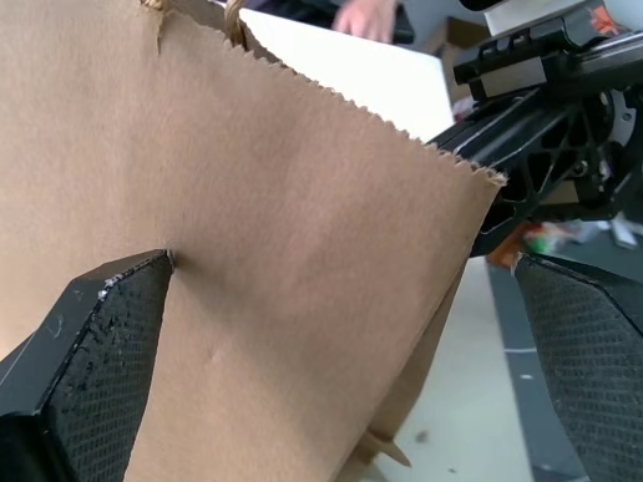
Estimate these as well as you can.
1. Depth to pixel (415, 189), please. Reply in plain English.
The camera sees pixel (415, 189) at a depth of 7.8 centimetres.
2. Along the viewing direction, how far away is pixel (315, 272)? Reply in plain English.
From the look of it, pixel (315, 272) is 8.9 centimetres from the camera.
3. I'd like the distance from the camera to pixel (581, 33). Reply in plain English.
Pixel (581, 33) has a depth from the camera of 12.9 centimetres.
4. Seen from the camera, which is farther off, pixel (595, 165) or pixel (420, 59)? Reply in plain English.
As for pixel (595, 165) and pixel (420, 59), the farther away is pixel (420, 59).
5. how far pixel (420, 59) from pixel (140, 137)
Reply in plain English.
In the real scene, pixel (420, 59) and pixel (140, 137) are separated by 64.0 centimetres, point to point.
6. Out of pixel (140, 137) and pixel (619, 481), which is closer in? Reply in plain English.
Depth-wise, of pixel (140, 137) and pixel (619, 481), the nearer is pixel (619, 481).
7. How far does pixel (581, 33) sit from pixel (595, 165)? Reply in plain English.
Pixel (595, 165) and pixel (581, 33) are 3.6 centimetres apart.
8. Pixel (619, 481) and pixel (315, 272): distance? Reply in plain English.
The direct distance between pixel (619, 481) and pixel (315, 272) works out to 5.4 centimetres.
